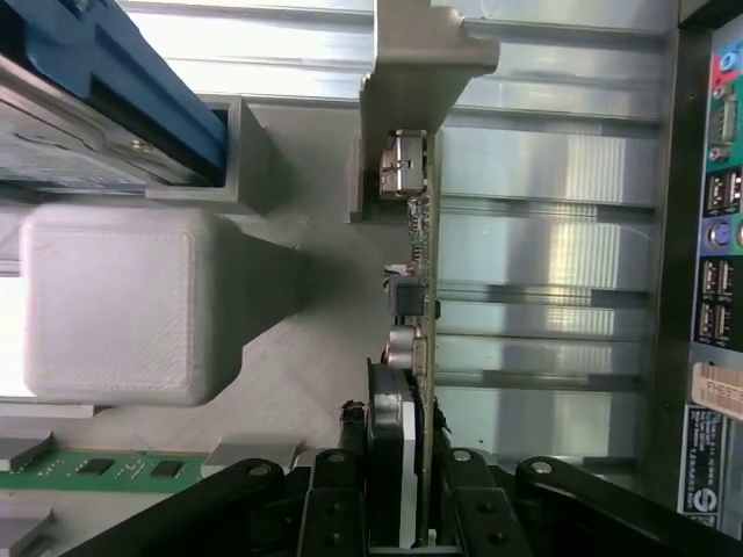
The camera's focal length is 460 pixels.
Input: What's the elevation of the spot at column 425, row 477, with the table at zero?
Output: 3.6 inches
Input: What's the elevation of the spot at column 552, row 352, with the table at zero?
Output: 0.0 inches
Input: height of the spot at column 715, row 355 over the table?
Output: 1.2 inches
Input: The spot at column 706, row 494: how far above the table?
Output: 0.7 inches
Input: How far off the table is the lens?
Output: 7.9 inches
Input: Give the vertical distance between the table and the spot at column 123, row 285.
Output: 5.5 inches
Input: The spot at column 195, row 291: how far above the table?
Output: 5.5 inches
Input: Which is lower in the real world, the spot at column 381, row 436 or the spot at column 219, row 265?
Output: the spot at column 381, row 436
